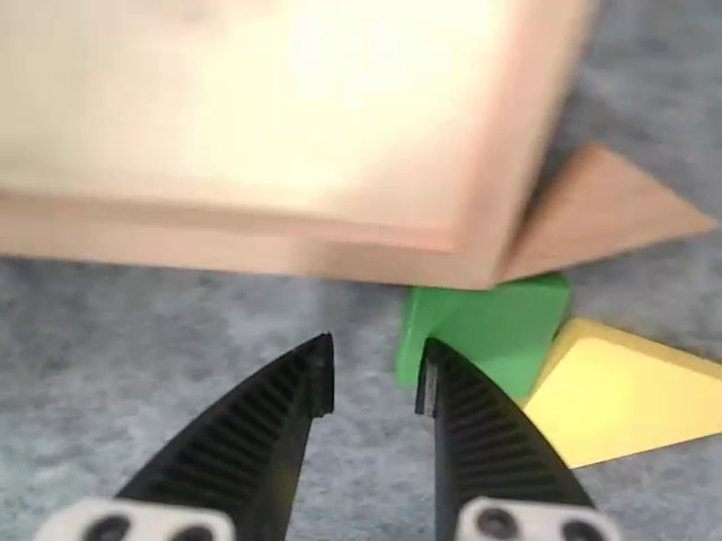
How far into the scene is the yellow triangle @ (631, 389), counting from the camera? 13.1 cm
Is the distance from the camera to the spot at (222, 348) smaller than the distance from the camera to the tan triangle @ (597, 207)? no
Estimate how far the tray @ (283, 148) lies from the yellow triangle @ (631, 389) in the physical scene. 10.4 cm
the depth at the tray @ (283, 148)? 9.8 cm
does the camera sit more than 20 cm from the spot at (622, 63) no
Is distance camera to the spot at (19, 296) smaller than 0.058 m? no
